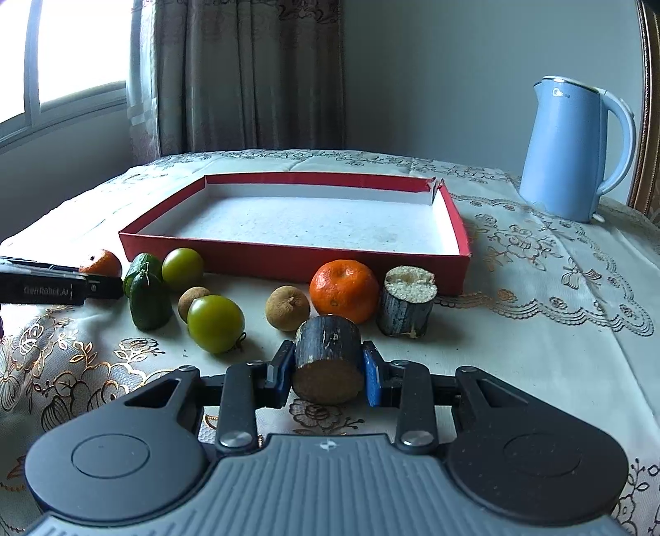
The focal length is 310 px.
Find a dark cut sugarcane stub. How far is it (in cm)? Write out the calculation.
Pixel: (328, 377)
Edge pixels: (295, 360), (362, 360)
Size in the image = 362 - 295 = 67 px
Actual size: about 2.5 cm
Distance from the camera = focal length * actual size / size in the image = 310 * 2.5 / 67 = 11.6 cm
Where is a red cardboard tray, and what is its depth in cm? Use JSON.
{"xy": [273, 224], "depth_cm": 32.0}
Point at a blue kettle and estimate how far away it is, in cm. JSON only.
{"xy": [562, 181], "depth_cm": 36.0}
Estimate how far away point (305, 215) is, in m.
0.34
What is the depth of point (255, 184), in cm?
38.9
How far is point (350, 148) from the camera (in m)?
1.33
